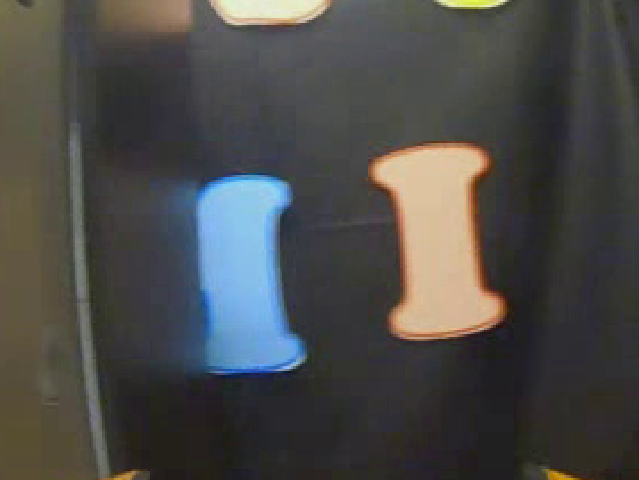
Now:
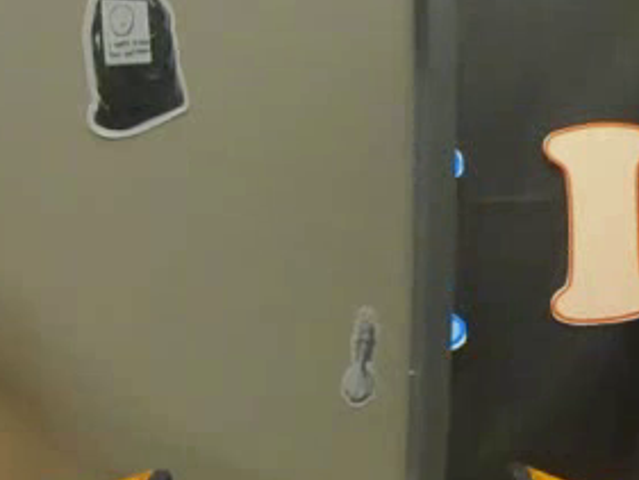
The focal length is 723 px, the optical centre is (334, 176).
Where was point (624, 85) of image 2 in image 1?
[457, 105]
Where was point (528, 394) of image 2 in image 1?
[369, 409]
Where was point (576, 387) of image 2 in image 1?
[423, 400]
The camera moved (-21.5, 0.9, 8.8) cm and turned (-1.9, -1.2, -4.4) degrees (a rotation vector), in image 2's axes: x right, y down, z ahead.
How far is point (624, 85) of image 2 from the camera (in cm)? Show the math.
In image 1: (457, 105)
Lens distortion: too large to triangulate
Depth by eye ≈ 101.2 cm
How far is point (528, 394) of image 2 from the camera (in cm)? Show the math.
In image 1: (369, 409)
Lens distortion: too large to triangulate
Depth by eye ≈ 97.8 cm
